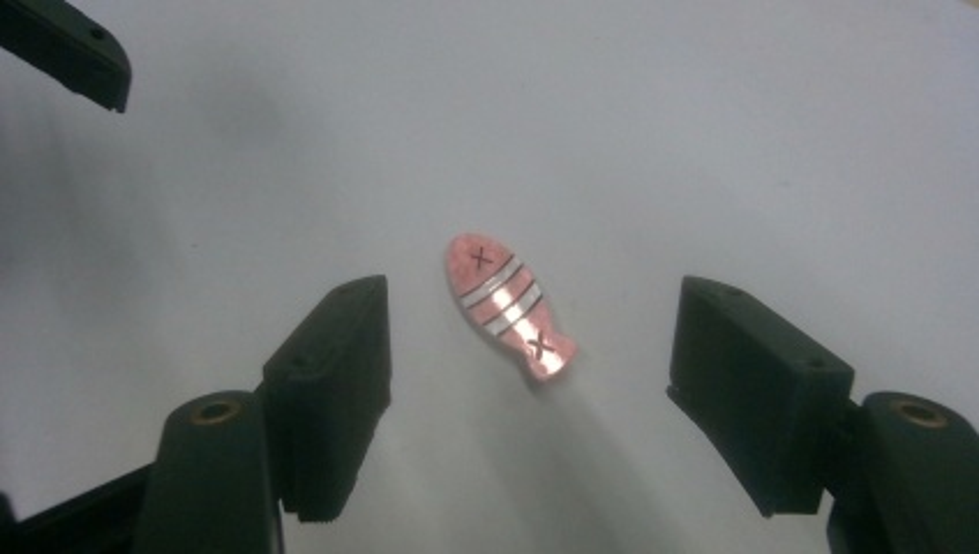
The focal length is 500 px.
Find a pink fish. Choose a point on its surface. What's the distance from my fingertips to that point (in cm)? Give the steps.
Where the fingertips would meet: pixel (528, 306), depth ≈ 11.2 cm
Pink fish: pixel (497, 294), depth ≈ 16.3 cm
Forward = object depth − fingertip depth = 16.3 − 11.2 = 5.1 cm
Right of the fingertips ≈ -0.6 cm
Down from the fingertips ≈ -0.1 cm
Straight-line distance = √(forward² + right² + down²) = √(5.1² + (-0.6)² + (-0.1)²) = 5.1 cm
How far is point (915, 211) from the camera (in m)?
0.19
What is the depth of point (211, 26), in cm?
24.5
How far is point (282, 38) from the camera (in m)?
0.24
